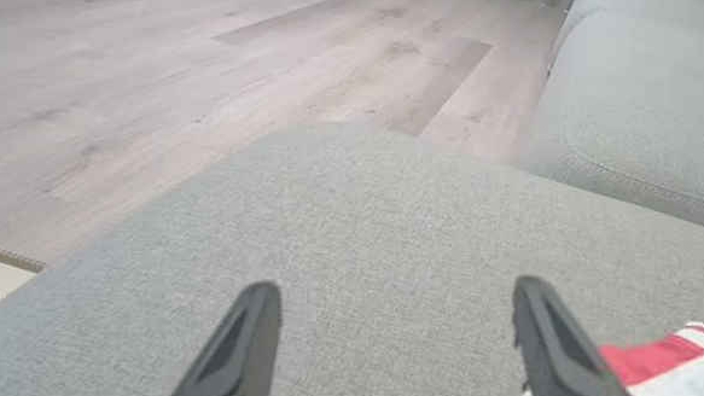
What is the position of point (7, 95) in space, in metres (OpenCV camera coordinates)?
(-0.716, -0.211, 1.291)

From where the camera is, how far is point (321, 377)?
25.9 centimetres

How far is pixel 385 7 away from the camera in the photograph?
2.641m

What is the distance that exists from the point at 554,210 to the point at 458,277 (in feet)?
0.471

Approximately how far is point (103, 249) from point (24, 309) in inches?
2.27

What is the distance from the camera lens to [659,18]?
1.432m

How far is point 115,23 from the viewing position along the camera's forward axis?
1803 mm

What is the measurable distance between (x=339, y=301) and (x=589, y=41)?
104.4 centimetres

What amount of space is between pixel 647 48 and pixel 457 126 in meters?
0.586

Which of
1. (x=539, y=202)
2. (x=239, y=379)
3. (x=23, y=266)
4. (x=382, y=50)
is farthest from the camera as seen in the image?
(x=382, y=50)

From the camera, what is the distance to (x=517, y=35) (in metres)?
2.692

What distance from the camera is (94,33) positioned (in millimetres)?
1703

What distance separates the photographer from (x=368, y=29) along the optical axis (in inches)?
88.82

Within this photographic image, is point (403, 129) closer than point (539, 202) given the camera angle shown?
No

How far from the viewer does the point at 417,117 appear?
5.217 feet

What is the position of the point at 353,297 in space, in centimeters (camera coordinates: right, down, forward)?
(0.1, 5.3, 30.8)

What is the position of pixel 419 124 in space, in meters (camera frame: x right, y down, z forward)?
(0.178, -0.188, 1.548)

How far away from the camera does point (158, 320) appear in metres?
0.285

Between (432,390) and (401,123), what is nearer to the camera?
(432,390)

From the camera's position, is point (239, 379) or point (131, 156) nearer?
point (239, 379)

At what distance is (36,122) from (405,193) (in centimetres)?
103.8

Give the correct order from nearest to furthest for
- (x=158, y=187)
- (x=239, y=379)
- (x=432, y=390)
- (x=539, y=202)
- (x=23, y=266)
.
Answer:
(x=239, y=379) → (x=432, y=390) → (x=539, y=202) → (x=23, y=266) → (x=158, y=187)

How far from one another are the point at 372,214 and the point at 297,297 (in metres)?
0.101
